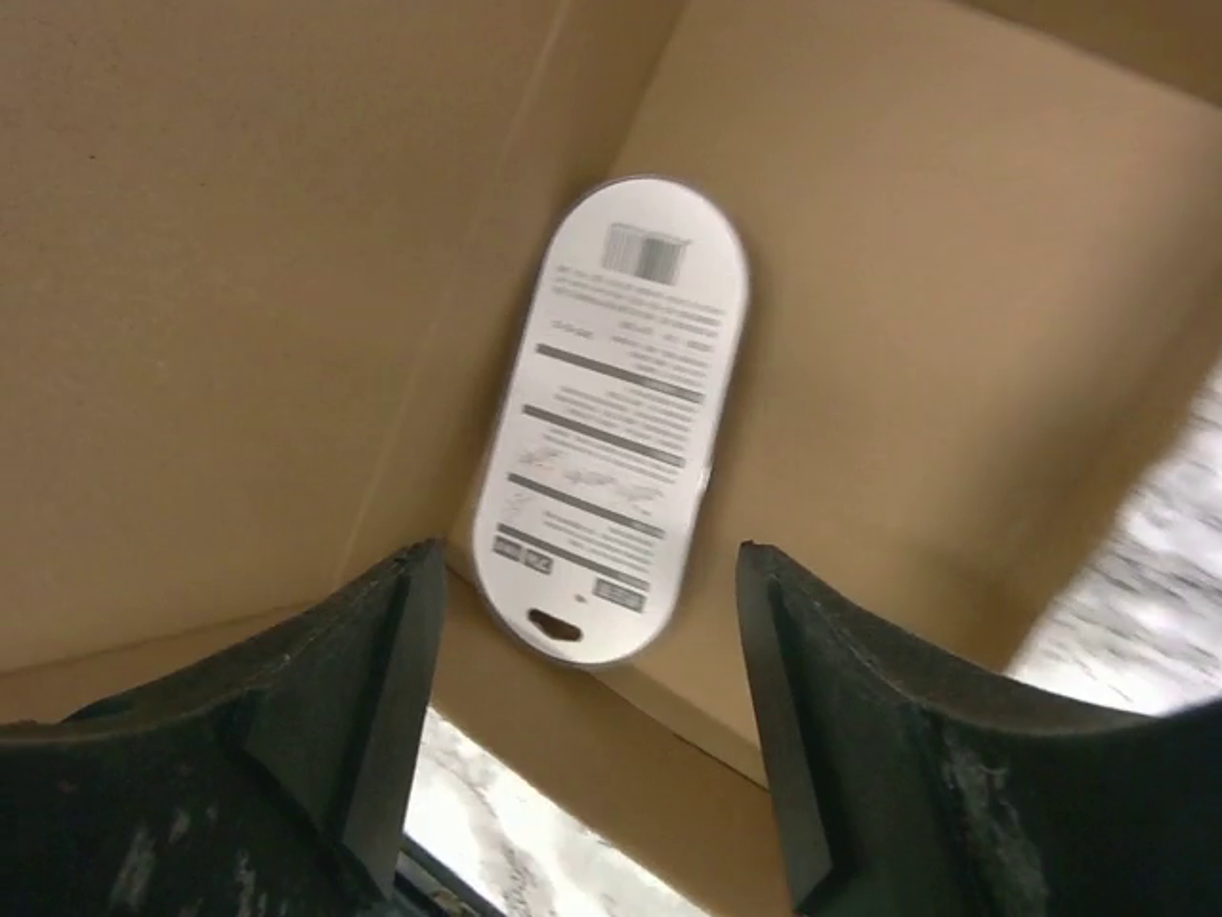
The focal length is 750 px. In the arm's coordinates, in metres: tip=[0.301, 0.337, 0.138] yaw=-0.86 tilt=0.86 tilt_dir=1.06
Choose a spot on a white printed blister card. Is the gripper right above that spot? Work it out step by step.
White printed blister card: at (600, 463)
Going straight down, the gripper lands at: (731, 492)
Offset right in the picture ≈ -0.039 m
Offset up in the picture ≈ 0.011 m
Picture right, in the arm's axes = (cos(yaw), sin(yaw)) = (cos(-0.86), sin(-0.86)) = (0.652, -0.758)
Picture up, in the arm's axes = (-sin(yaw), cos(yaw)) = (0.758, 0.652)
Move = offset right × picture right + offset up × picture up = -0.039 × (0.652, -0.758) + 0.011 × (0.758, 0.652) = (-0.017, 0.037) m
New position = tip + move = (0.301, 0.337) + (-0.017, 0.037) = (0.284, 0.374) m
Length of the move = √((-0.017)² + 0.037²) = 0.041 m
Lined up (within 0.02 m)? 0.041 ≥ 0.02, so no
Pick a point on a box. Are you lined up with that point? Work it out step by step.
Box: at (277, 211)
Going straight down, the gripper lands at: (731, 492)
Offset right in the picture ≈ -0.061 m
Offset up in the picture ≈ 0.072 m
Picture right, in the arm's axes = (cos(yaw), sin(yaw)) = (cos(-0.86), sin(-0.86)) = (0.652, -0.758)
Picture up, in the arm's axes = (-sin(yaw), cos(yaw)) = (0.758, 0.652)
Move = offset right × picture right + offset up × picture up = -0.061 × (0.652, -0.758) + 0.072 × (0.758, 0.652) = (0.015, 0.093) m
New position = tip + move = (0.301, 0.337) + (0.015, 0.093) = (0.316, 0.430) m
Length of the move = √(0.015² + 0.093²) = 0.094 m
Lined up (within 0.02 m)? 0.094 ≥ 0.02, so no
